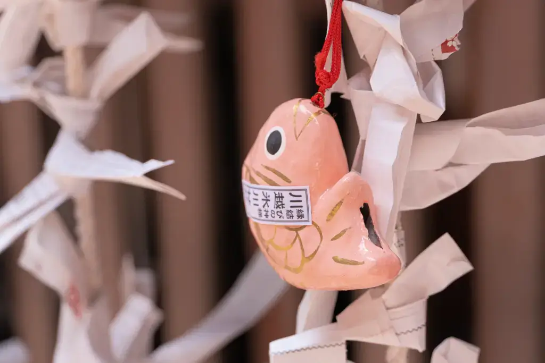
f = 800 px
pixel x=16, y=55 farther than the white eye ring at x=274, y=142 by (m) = 0.059
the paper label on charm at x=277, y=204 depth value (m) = 0.235
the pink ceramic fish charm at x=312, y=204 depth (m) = 0.232
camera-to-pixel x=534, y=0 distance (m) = 0.274
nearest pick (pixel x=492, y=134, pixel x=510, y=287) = pixel x=492, y=134
